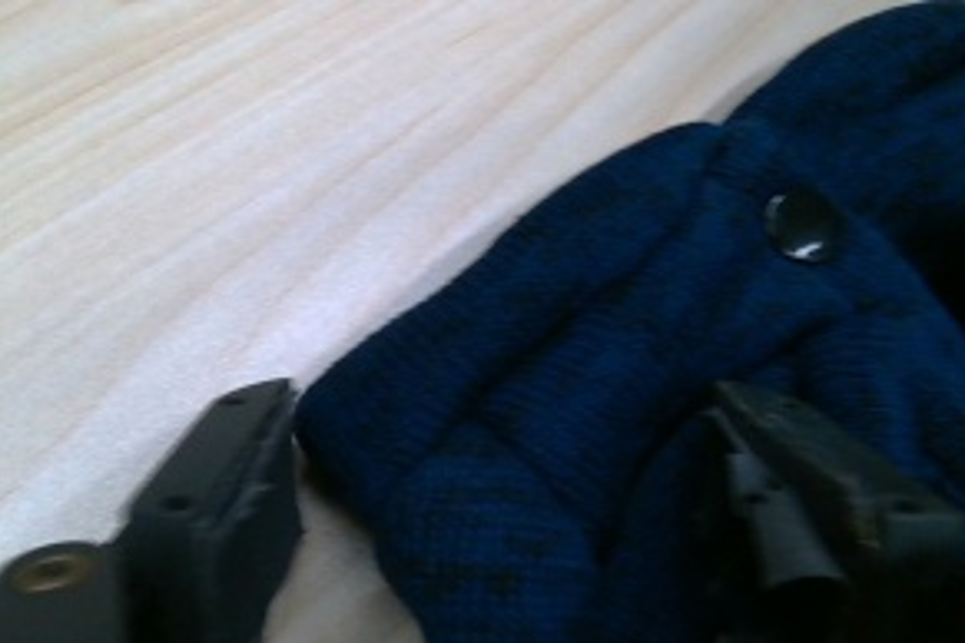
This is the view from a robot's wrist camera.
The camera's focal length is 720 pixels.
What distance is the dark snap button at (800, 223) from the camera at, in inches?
3.9 in
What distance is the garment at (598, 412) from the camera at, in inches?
3.4 in
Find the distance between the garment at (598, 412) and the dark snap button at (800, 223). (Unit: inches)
1.7 in
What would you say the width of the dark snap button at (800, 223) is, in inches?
0.4 in
